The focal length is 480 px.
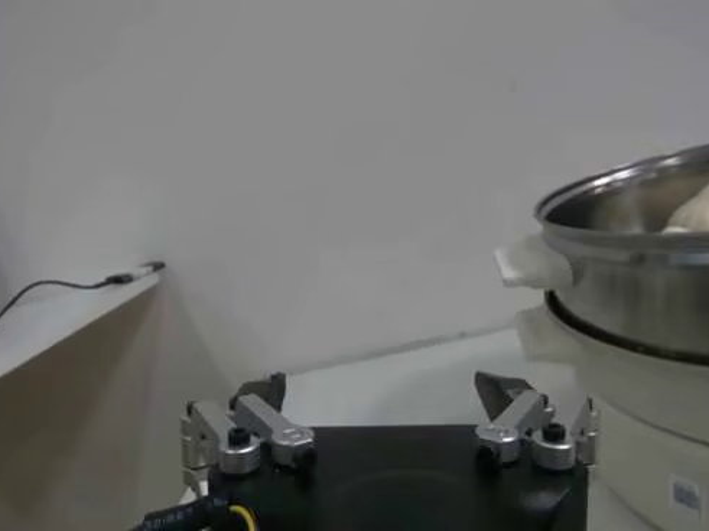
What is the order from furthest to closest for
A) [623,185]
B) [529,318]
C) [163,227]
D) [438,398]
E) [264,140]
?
[163,227]
[264,140]
[438,398]
[623,185]
[529,318]

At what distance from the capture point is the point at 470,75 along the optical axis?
61.3 centimetres

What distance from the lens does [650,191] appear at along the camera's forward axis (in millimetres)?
434

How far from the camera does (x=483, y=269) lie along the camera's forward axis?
680 mm

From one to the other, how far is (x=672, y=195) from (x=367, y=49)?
0.40 m

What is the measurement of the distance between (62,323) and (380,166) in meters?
0.43

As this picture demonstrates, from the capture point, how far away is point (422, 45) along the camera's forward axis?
1.999 ft

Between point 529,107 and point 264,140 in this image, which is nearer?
point 529,107

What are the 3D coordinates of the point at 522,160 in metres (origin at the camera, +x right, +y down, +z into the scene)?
(0.224, -0.140, 0.635)

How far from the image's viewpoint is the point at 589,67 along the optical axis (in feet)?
1.96

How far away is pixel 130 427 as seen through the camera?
32.05 inches

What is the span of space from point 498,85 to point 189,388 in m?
0.66

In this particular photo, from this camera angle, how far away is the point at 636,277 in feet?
0.86

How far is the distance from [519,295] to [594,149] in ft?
0.72

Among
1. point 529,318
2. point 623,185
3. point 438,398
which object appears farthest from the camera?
point 438,398

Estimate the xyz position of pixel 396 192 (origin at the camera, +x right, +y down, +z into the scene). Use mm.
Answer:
(58, -101, 663)

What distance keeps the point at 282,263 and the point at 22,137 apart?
16.74 inches

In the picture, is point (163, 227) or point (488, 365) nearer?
point (488, 365)

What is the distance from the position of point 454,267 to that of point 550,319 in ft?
1.08

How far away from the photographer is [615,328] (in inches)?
11.40

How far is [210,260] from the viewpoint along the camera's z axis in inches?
28.25

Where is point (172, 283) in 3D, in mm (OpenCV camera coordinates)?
(-282, 28, 734)

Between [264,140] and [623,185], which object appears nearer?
[623,185]
